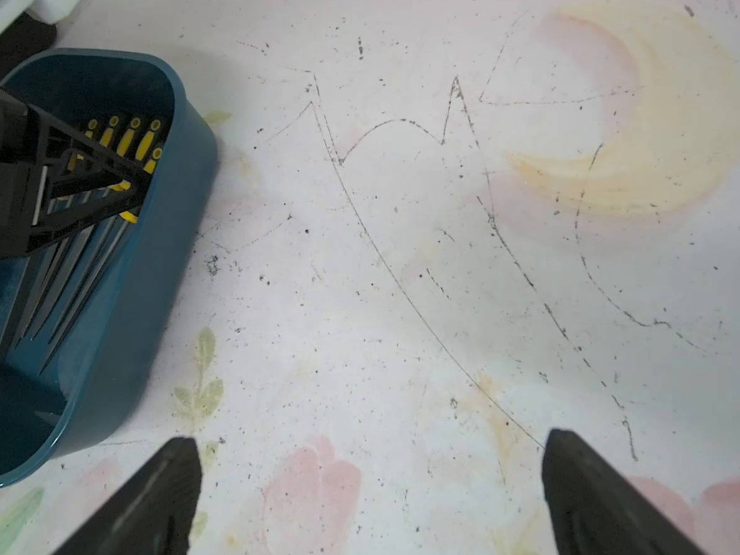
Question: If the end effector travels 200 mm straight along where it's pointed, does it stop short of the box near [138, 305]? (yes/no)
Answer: no

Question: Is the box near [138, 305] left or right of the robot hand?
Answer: left

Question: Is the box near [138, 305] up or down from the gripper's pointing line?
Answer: down

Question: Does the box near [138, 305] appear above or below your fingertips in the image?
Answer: above

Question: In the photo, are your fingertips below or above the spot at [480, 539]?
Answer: above

